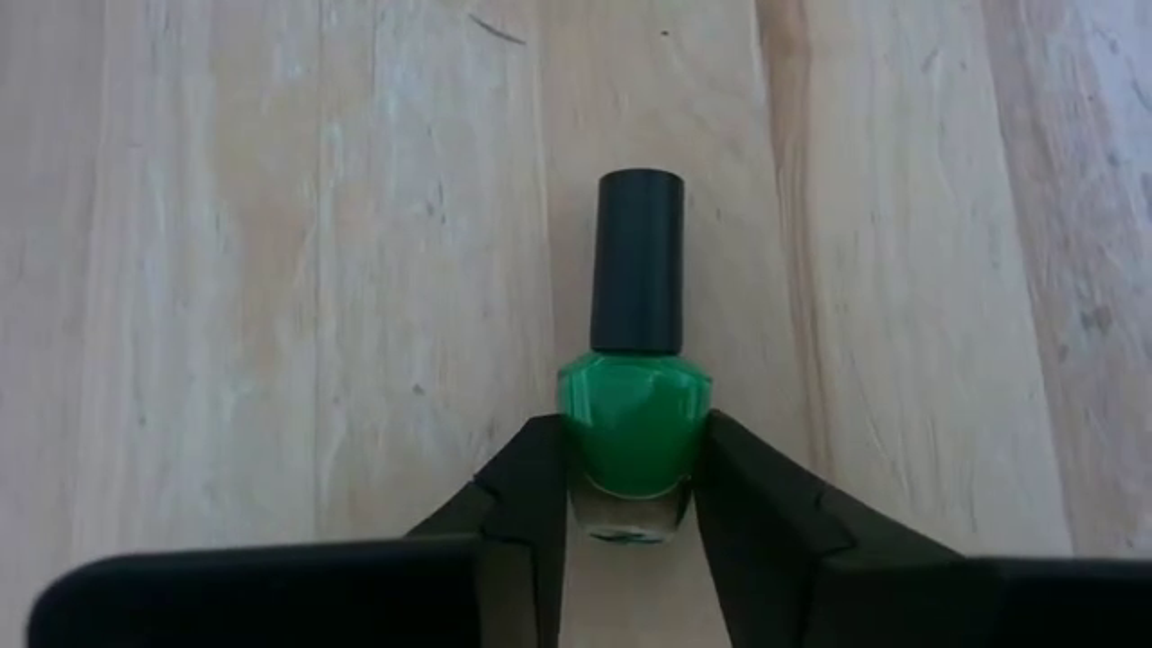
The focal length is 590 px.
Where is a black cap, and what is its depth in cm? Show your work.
Pixel: (638, 261)
Edges: (635, 353), (640, 169)
Span in pixels = √((640 − 635)² + (353 − 169)²) = 184 px
Actual span ≈ 2.9 cm
Depth = focal length × actual span / span in pixels = 590 × 2.9 / 184 = 9.3 cm
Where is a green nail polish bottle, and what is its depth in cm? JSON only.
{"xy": [627, 418], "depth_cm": 8.5}
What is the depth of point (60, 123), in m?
0.093
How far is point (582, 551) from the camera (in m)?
0.090
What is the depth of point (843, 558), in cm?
5.7
